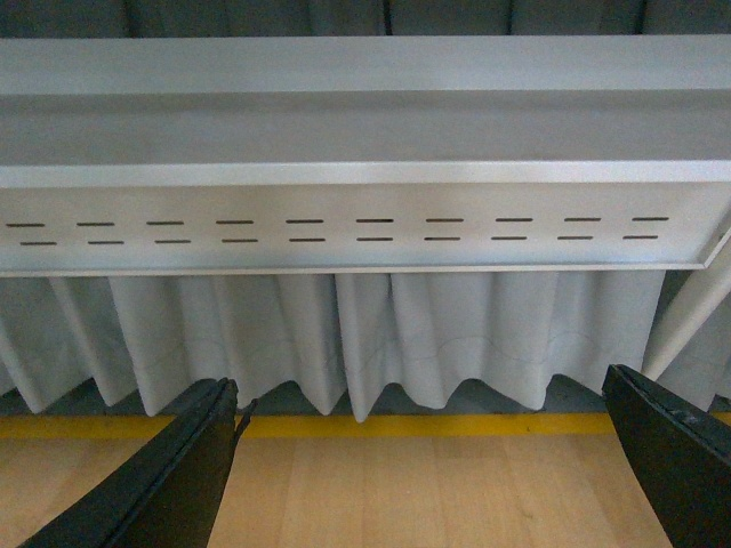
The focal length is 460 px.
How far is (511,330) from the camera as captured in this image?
72.5 cm

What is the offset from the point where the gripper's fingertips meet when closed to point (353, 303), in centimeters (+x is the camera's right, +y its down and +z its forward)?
(-2.7, 1.2, 56.7)

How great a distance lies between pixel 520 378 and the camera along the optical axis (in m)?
0.680

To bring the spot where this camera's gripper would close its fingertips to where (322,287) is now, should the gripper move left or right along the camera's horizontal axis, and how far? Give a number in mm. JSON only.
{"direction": "left", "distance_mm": 74}

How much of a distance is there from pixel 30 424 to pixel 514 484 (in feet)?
2.948

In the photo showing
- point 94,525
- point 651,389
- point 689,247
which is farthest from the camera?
point 689,247

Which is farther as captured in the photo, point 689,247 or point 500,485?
point 500,485

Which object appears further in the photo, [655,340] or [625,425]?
[655,340]

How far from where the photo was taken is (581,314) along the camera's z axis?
74.7cm

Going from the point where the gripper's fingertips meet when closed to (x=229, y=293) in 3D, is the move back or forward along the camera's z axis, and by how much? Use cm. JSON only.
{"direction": "forward", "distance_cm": 60.3}

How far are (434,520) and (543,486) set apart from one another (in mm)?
190

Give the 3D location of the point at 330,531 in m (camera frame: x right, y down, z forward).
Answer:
(-0.053, 0.372, 0.666)

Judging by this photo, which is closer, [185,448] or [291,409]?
[185,448]

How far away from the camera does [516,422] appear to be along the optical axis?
0.838 m

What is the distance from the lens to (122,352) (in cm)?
78.4

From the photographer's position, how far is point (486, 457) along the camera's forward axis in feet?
2.546

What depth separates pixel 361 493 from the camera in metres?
0.720

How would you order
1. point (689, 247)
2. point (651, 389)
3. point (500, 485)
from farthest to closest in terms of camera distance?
point (500, 485), point (689, 247), point (651, 389)

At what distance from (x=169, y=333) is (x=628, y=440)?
76.6cm

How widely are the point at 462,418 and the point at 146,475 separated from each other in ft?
2.751

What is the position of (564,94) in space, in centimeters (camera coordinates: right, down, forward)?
(24.4, -22.8, 55.6)

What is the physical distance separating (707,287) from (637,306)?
0.303ft

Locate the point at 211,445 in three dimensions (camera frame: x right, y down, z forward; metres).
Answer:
(-0.029, 0.031, 0.085)

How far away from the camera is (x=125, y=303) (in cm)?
69.0

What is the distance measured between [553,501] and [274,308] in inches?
21.10

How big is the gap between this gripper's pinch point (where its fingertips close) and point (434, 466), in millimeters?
730

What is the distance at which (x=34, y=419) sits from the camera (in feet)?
2.870
